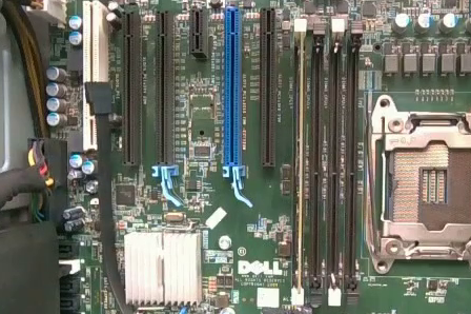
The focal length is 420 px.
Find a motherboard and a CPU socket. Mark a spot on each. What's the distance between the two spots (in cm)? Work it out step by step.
Motherboard: pixel (324, 154), depth ≈ 24.1 cm
CPU socket: pixel (434, 162), depth ≈ 23.5 cm
Offset across the image ≈ 6.2 cm
Depth offset = 24.1 - 23.5 = 0.6 cm
Distance = sqrt(offset across the image^2 + depth offset^2) = sqrt(6.2^2 + 0.6^2) = 6.2 cm
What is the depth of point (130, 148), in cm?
24.1
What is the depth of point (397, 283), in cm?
24.2
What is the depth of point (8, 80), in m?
0.230
